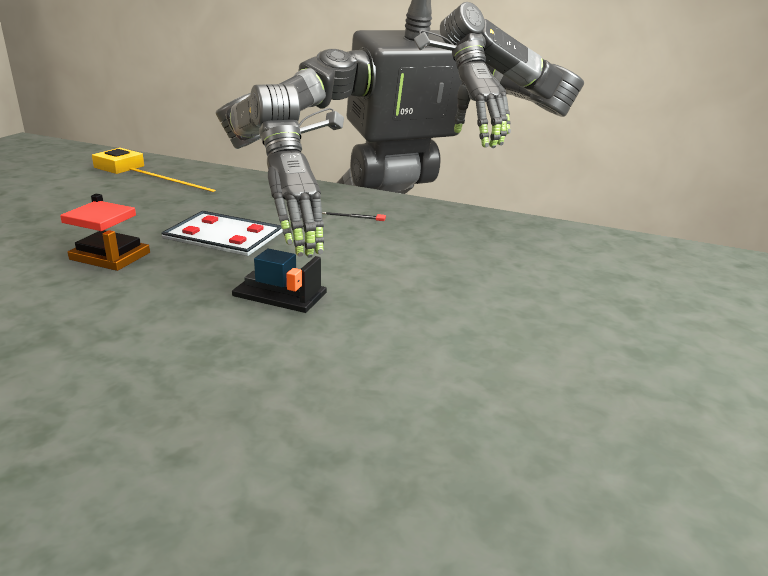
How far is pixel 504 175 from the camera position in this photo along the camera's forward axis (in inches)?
127.93

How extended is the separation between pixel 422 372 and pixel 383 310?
18.3 cm

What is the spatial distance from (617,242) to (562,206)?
6.349ft

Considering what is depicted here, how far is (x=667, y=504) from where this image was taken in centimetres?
68.7

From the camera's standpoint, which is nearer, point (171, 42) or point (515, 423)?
point (515, 423)

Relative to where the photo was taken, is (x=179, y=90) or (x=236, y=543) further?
(x=179, y=90)

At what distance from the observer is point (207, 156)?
151.74 inches

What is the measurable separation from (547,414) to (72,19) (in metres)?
4.04

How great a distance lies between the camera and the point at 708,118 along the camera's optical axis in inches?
110.72

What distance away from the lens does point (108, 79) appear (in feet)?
12.71

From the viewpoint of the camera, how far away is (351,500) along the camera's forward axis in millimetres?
673

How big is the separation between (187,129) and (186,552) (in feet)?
11.76

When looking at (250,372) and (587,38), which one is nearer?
(250,372)

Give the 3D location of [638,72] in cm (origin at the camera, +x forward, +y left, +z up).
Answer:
(283.4, -114.8, 97.2)

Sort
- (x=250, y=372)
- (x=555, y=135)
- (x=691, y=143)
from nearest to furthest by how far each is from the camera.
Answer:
(x=250, y=372) → (x=691, y=143) → (x=555, y=135)

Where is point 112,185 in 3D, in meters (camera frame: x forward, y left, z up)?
(1.537, 0.664, 0.251)

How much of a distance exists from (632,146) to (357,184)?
1749mm

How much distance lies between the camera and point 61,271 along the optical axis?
44.05 inches

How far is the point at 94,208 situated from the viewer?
45.47 inches

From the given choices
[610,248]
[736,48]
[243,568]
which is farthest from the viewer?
[736,48]

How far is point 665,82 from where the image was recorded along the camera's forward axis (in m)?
2.81

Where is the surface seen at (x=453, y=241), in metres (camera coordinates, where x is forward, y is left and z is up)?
(1.314, -0.145, 0.097)

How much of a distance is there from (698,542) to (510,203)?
2772mm
